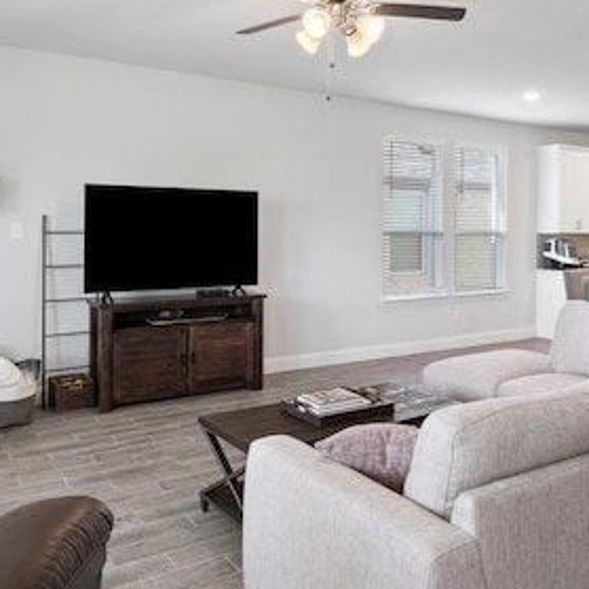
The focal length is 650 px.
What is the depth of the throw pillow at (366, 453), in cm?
186.3
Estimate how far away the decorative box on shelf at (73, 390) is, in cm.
448.8
